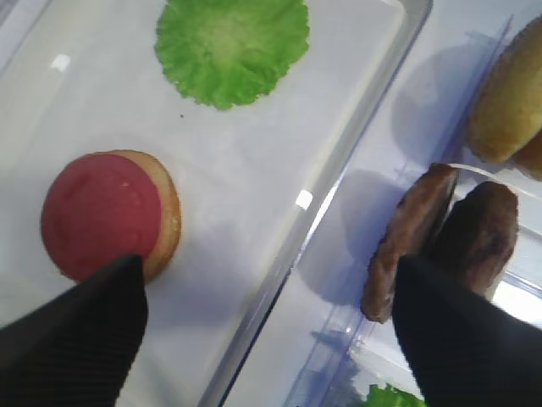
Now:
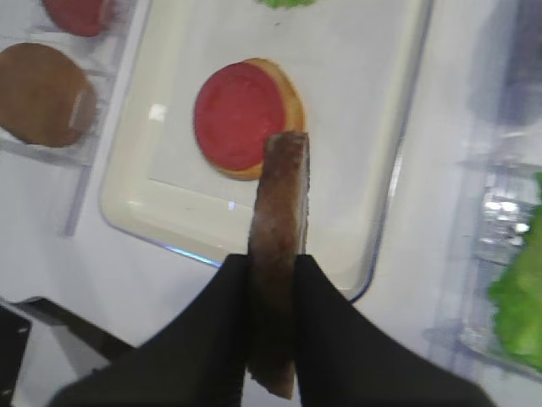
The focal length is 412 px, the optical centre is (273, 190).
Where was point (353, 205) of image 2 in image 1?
[207, 347]
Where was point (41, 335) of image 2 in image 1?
out of view
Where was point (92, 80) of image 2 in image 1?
out of view
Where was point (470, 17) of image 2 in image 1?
[358, 192]
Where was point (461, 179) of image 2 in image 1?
[312, 350]
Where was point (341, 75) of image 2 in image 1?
[229, 201]
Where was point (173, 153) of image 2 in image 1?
[10, 218]
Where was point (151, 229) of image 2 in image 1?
out of view
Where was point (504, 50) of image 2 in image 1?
[377, 237]
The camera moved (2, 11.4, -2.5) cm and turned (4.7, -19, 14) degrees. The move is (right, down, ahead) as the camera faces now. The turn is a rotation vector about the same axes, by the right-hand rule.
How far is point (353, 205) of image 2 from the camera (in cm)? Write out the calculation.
In image 1: (207, 347)
Lens distortion: small
Corrected for the turn = (207, 347) rotated by (-4.7, 19, -14) degrees = (391, 385)
Shift in y = 385 − 205 = 180 px
Pixels from centre = 385 − 190 = 195 px
Depth = (focal length × move down − pixels from centre × move ahead) / shift = (412 × 11.4 − 195 × (-2.5)) / 180 = (4696.8 − (-487.5)) / 180 = 5184.3 / 180 = 28.8 cm
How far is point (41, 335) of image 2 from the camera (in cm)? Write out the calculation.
In image 1: out of view, so can't triangulate
Estimated depth ≈ 41.4 cm
